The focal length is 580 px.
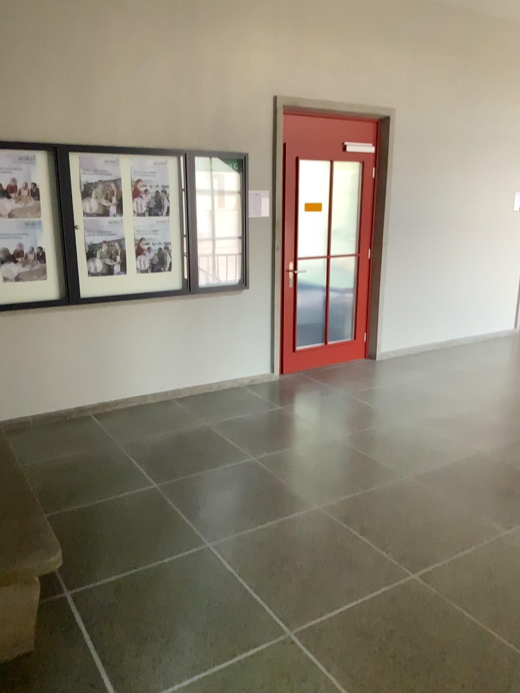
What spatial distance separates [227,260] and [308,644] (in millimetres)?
3340

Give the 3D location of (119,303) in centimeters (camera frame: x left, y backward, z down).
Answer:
(109, -448, -28)

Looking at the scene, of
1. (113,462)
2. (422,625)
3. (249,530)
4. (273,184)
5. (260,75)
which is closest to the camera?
(422,625)

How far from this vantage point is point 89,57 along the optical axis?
3979mm

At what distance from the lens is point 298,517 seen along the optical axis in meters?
3.00

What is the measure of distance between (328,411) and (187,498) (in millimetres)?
1637

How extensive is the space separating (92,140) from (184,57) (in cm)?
98

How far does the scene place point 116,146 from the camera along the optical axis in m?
4.21

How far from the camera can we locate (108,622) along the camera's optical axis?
7.36ft

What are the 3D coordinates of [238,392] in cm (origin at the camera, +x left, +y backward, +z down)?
(18, -493, 46)

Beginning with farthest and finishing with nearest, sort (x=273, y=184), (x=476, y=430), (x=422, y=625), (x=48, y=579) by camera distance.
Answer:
(x=273, y=184)
(x=476, y=430)
(x=48, y=579)
(x=422, y=625)

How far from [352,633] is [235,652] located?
0.45m

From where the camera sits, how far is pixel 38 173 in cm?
395

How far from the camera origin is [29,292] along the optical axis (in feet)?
13.4

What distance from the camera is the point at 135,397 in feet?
15.4

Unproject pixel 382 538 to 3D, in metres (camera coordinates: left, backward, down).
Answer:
(-0.60, -2.81, 0.98)

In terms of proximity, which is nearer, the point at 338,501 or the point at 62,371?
the point at 338,501

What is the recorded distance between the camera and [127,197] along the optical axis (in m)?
4.34

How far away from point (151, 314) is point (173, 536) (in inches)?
87.4

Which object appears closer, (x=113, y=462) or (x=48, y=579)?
(x=48, y=579)

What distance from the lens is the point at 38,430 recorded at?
4094 millimetres

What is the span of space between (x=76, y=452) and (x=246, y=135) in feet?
9.37

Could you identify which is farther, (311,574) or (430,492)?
(430,492)
